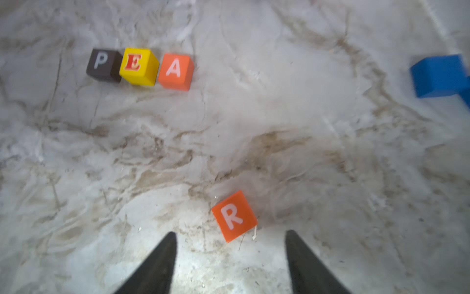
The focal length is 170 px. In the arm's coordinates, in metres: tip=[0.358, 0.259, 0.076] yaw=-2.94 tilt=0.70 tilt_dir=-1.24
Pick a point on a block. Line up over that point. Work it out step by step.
Block: at (234, 214)
Spot straight below the gripper: (238, 224)
Error right in the picture: about -0.003 m
Error up in the picture: about 0.006 m
Picture right, in the arm's axes = (cos(yaw), sin(yaw)) = (cos(-2.94), sin(-2.94)) = (-0.980, -0.200)
Picture up, in the arm's axes = (-sin(yaw), cos(yaw)) = (0.200, -0.980)
Move = error right * picture right + error up * picture up = -0.003 * (-0.980, -0.200) + 0.006 * (0.200, -0.980) = (0.004, -0.005) m
Goal = tip + move = (0.358, 0.259) + (0.004, -0.005) = (0.362, 0.254) m
Length of the move = sqrt(0.004^2 + (-0.005)^2) = 0.006 m
Lined up to begin with (within 0.02 m)? 0.006 < 0.02, so yes
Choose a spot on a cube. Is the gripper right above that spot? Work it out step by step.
Cube: at (175, 77)
Spot straight below the gripper: (238, 224)
Error right in the picture: about -0.063 m
Error up in the picture: about 0.129 m
Picture right, in the arm's axes = (cos(yaw), sin(yaw)) = (cos(-2.94), sin(-2.94)) = (-0.980, -0.200)
Picture up, in the arm's axes = (-sin(yaw), cos(yaw)) = (0.200, -0.980)
Move = error right * picture right + error up * picture up = -0.063 * (-0.980, -0.200) + 0.129 * (0.200, -0.980) = (0.088, -0.114) m
Goal = tip + move = (0.358, 0.259) + (0.088, -0.114) = (0.446, 0.145) m
Length of the move = sqrt(0.088^2 + (-0.114)^2) = 0.144 m
Lined up (within 0.02 m)? 0.144 >= 0.02, so no
